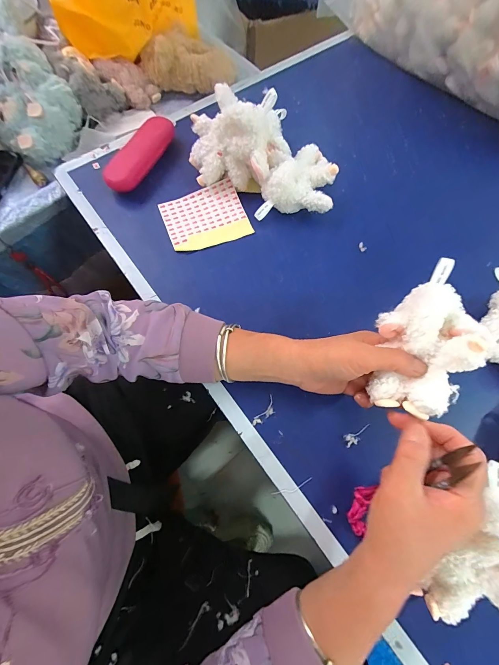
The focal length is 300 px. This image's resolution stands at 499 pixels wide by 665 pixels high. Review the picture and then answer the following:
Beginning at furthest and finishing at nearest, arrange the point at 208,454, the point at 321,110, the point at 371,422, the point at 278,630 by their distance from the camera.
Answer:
the point at 208,454 → the point at 321,110 → the point at 371,422 → the point at 278,630

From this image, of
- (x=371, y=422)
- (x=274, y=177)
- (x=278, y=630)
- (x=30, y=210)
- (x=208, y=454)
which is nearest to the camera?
(x=278, y=630)

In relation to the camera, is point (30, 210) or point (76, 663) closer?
point (76, 663)

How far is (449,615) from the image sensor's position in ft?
0.882

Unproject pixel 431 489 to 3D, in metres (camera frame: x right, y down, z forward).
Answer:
(0.144, 0.124, 0.238)

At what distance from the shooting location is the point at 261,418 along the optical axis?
35.8 cm

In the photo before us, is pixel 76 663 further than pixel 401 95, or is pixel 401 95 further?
pixel 401 95

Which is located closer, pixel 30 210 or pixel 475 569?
pixel 475 569

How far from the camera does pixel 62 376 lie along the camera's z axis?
284 millimetres

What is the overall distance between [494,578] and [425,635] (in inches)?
3.77

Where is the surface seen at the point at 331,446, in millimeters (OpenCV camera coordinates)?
(96, 134, 352)

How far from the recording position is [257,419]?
0.357 meters

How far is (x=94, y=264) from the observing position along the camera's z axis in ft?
2.008

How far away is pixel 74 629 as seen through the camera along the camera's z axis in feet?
0.752

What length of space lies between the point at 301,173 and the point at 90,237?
0.411 m

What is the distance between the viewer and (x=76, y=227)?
550 mm

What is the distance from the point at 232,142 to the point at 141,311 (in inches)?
10.95

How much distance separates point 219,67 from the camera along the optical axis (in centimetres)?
54.2

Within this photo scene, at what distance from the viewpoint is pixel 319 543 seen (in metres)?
0.318

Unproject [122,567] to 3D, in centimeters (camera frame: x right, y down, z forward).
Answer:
(-15.7, 29.1, 36.9)

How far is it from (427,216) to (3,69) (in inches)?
28.22

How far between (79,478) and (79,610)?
0.097 metres

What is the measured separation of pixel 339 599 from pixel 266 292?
0.330 m
